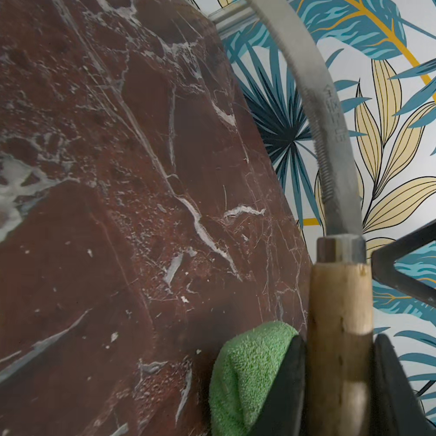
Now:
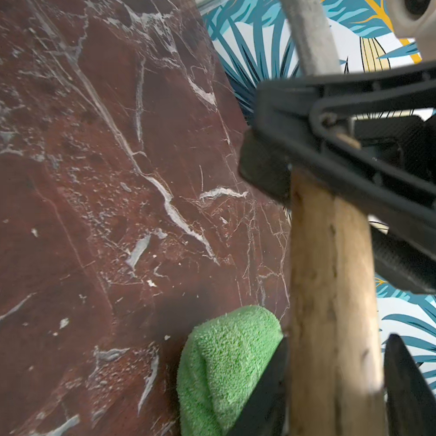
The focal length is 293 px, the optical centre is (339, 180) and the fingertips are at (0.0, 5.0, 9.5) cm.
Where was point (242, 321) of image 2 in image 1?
[269, 336]
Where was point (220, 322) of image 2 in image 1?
[249, 337]
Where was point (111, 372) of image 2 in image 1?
[153, 384]
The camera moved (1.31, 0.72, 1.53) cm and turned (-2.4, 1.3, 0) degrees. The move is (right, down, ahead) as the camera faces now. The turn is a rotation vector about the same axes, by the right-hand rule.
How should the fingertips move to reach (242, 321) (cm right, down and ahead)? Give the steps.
Same point in image 1: (269, 336)
Lens distortion: small
Without the rotation = (269, 336) rotated by (2.4, -1.3, 0) degrees = (263, 321)
Parallax in x = 263 − 242 = 21 px
Pixels from centre = 263 − 339 = -76 px
Depth = (focal length × move right − pixels from centre × move ahead) / parallax = (293 × 1.31 − (-76) × 1.53) / 21 = (383.83 − (-116.28)) / 21 = 500.11 / 21 = 23.8 cm
Right of the camera ≈ -7.9 cm
Down from the camera ≈ 10.7 cm
Offset = (right, down, depth) − fingertips = (-7.9, 10.7, 23.8) − (0.0, 5.0, 9.5) = (-7.9, 5.7, 14.3) cm
Would the fingertips close on that exact spot? no
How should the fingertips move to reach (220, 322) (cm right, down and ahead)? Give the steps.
Same point in image 1: (249, 337)
Lens distortion: small
Without the rotation = (249, 337) rotated by (2.4, -1.3, 0) degrees = (244, 323)
Parallax in x = 244 − 220 = 24 px
Pixels from centre = 244 − 339 = -95 px
Depth = (focal length × move right − pixels from centre × move ahead) / parallax = (293 × 1.31 − (-95) × 1.53) / 24 = (383.83 − (-145.35)) / 24 = 529.18 / 24 = 22.0 cm
Right of the camera ≈ -8.9 cm
Down from the camera ≈ 10.0 cm
Offset = (right, down, depth) − fingertips = (-8.9, 10.0, 22.0) − (0.0, 5.0, 9.5) = (-8.9, 5.0, 12.5) cm
Would the fingertips close on that exact spot? no
